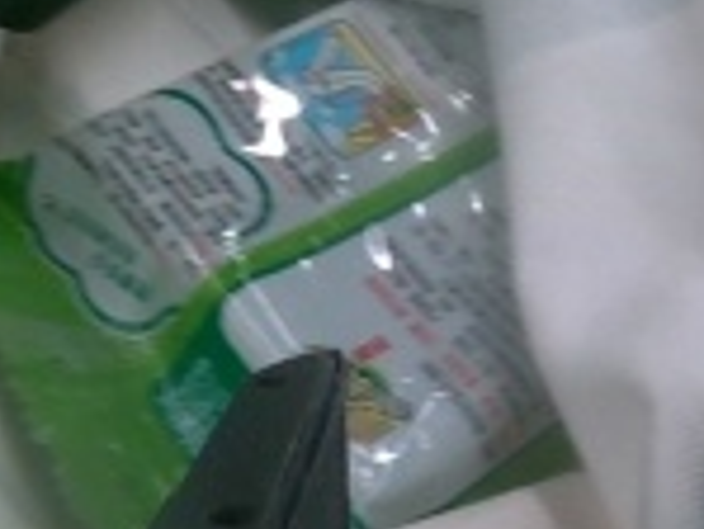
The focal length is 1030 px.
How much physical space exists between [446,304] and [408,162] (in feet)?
0.102

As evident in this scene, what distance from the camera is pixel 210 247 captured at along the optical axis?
0.552ft

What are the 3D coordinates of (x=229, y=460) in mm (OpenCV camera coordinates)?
(-9, 15, 77)

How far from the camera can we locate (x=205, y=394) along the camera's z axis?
16.3 centimetres

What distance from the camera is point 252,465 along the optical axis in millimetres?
75

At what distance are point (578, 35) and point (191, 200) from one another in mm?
68

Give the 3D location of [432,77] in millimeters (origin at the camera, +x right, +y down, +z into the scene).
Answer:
(15, -34, 194)

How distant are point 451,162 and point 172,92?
0.051 meters

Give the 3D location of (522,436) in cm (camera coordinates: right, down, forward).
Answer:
(2.6, 2.6, 15.5)

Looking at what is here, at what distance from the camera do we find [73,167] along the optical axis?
184 millimetres

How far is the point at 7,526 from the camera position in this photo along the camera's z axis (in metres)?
0.141

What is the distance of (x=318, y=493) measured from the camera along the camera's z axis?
80 mm

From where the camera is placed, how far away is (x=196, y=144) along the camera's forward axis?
18.5 cm

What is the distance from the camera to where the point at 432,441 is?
0.149m

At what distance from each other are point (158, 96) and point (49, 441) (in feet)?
0.218

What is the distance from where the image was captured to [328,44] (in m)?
0.196

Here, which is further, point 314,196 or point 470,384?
point 314,196

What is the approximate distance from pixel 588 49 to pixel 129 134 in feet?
0.259

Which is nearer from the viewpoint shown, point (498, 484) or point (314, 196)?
point (498, 484)
